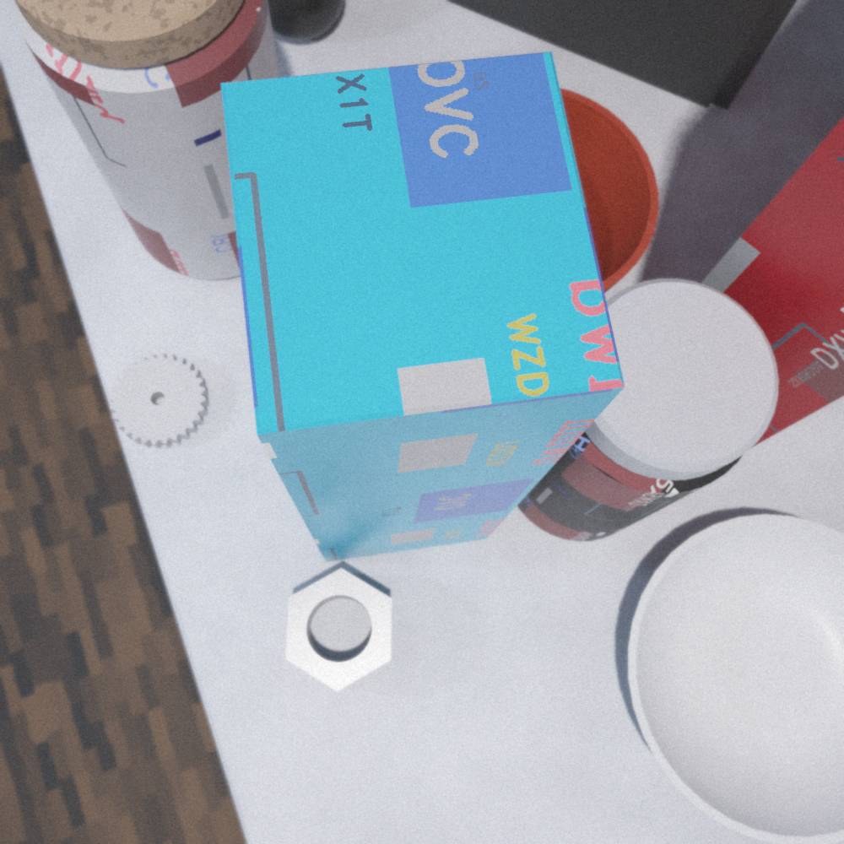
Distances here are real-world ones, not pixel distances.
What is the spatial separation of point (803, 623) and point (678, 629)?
52mm

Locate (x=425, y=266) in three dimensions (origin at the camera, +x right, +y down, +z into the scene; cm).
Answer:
(0.1, -2.9, 15.9)

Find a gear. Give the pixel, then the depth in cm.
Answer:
(152, 387), 35.6 cm

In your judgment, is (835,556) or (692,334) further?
(835,556)

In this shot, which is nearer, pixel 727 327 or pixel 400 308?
pixel 400 308

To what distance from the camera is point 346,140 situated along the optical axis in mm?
165

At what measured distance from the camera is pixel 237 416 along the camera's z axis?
363mm

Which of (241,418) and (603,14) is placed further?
(603,14)

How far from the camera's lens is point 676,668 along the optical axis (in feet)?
1.115

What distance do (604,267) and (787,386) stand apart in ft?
0.289

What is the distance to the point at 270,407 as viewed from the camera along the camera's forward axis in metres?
0.150

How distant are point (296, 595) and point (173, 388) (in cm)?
10.1

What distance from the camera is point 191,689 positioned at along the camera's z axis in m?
1.084

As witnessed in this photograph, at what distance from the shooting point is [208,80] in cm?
25.6

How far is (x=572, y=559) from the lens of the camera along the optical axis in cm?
35.4

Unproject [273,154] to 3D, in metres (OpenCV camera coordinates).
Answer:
(-0.028, -0.050, 0.163)

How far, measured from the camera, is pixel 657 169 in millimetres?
404

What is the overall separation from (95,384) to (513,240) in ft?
3.672

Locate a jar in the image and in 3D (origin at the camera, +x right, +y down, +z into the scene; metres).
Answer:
(662, 411), at (0.065, -0.003, 0.233)
